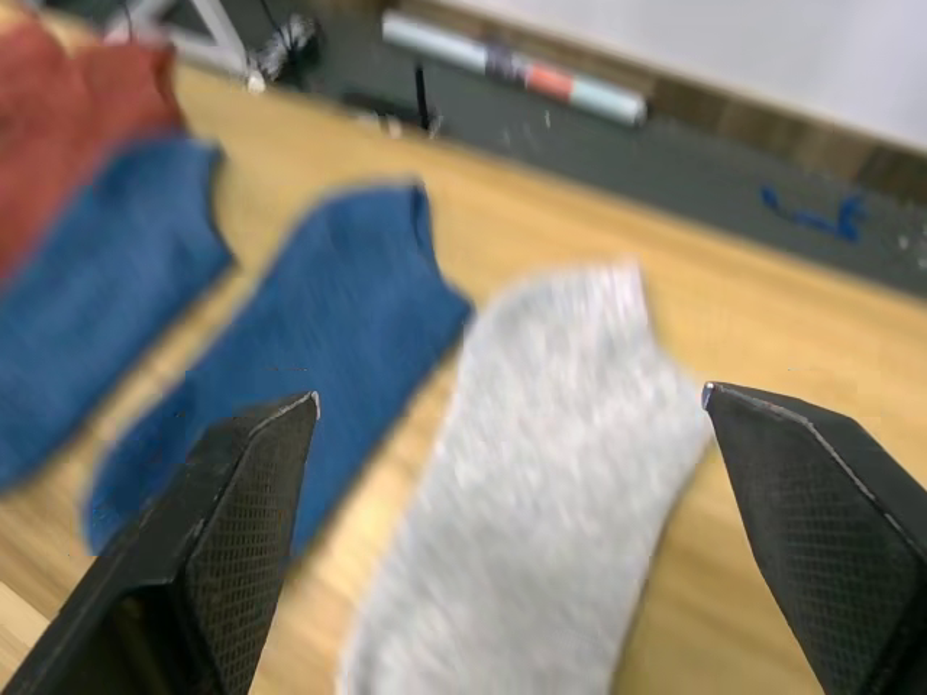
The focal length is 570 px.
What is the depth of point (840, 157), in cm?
94.8
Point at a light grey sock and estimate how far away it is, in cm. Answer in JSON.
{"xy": [574, 437], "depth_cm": 20.0}
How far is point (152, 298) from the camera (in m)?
0.254
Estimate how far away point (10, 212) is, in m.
0.280
